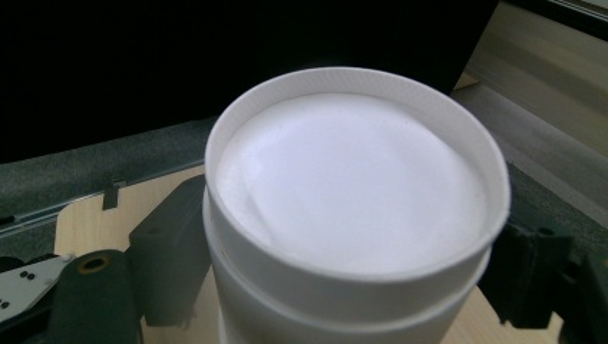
camera to the spot at pixel <605, 247> distance pls
Measure in centimetres. Just the number. 116.3
camera to the spot at pixel <135, 159> distance pls
Measure in centimetres. Just the number. 151.2
camera to the spot at pixel <491, 323> distance pls
Measure in centimetres. Just the number. 36.5
camera to the spot at pixel <492, 316> distance pls
Measure in centimetres. Just the number. 37.1
